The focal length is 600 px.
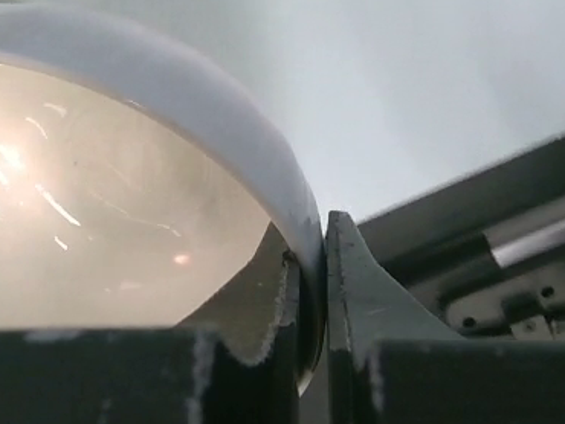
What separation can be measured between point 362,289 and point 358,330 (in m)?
0.017

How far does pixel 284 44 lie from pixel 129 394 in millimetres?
228

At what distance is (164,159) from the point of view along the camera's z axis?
148 millimetres

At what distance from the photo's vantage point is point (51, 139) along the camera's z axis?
148mm

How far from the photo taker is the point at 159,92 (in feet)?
0.332

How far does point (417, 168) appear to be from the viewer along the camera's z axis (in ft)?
0.874

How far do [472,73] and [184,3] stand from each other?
12.5cm

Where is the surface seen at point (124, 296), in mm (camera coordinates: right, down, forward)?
(-43, 22, 167)

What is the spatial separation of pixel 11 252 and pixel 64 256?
13mm

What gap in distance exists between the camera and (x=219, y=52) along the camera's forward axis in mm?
252

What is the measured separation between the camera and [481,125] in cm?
25.7

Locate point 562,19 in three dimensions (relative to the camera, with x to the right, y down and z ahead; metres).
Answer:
(0.116, -0.080, 0.234)

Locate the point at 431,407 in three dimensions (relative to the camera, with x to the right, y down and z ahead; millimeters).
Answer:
(8, 11, 33)

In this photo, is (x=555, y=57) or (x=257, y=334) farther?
(x=555, y=57)

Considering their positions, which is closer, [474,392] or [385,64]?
[474,392]

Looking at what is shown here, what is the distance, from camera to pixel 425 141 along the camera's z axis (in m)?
0.261

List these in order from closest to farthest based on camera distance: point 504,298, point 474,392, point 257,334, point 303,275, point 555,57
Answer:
point 474,392, point 257,334, point 303,275, point 555,57, point 504,298

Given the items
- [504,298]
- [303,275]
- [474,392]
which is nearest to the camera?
[474,392]

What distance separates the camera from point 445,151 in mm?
263

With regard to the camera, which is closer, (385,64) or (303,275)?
(303,275)

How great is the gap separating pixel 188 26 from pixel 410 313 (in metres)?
0.194

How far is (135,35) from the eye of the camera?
0.111 metres

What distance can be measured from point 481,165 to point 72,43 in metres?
0.206
